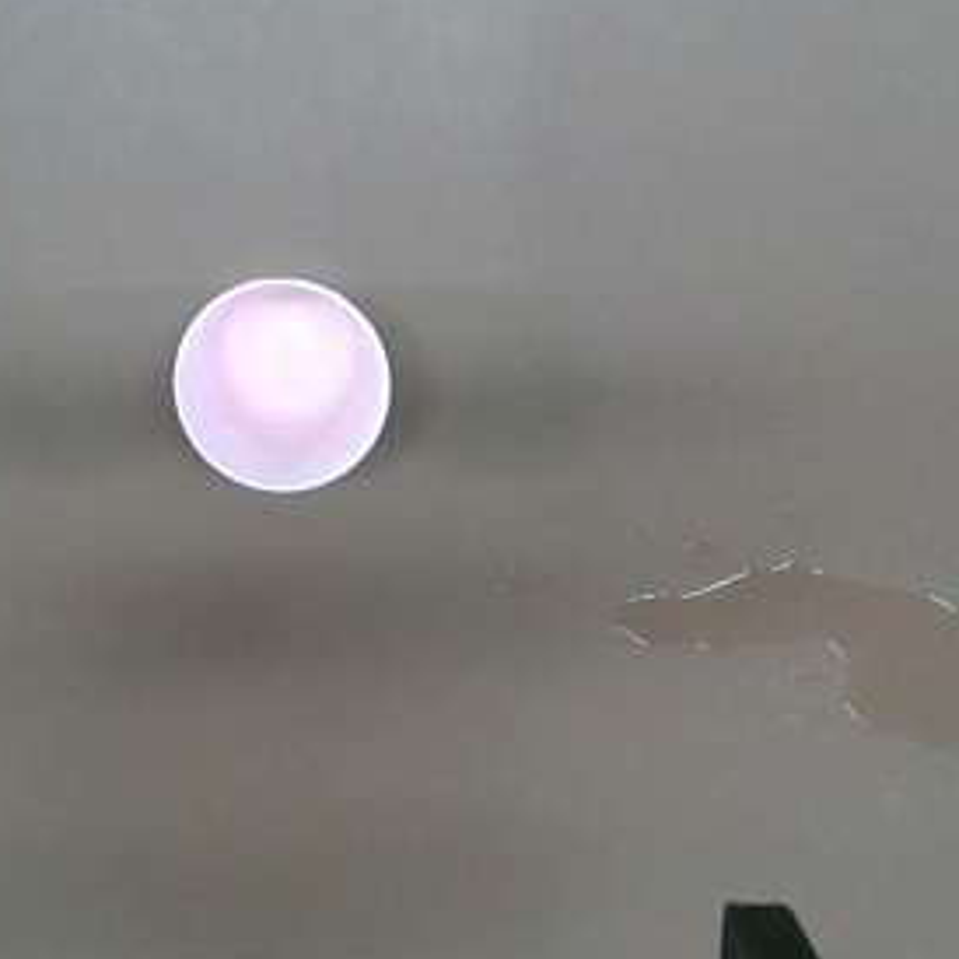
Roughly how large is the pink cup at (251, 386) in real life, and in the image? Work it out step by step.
True span ≈ 8.3 cm
Opposite edges: (176, 386), (390, 386)
Apparent span = 390 - 176 = 214 px
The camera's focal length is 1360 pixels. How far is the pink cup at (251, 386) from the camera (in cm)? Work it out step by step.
Depth = focal length × true span / apparent span = 1360 × 8.3 / 214 = 52.7 cm
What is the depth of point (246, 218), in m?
0.55
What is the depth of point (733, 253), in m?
0.56
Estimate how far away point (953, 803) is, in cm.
62.4
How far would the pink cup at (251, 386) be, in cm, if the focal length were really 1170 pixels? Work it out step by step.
Depth = focal length × true span / apparent span = 1170 × 8.3 / 214 = 45.4 cm
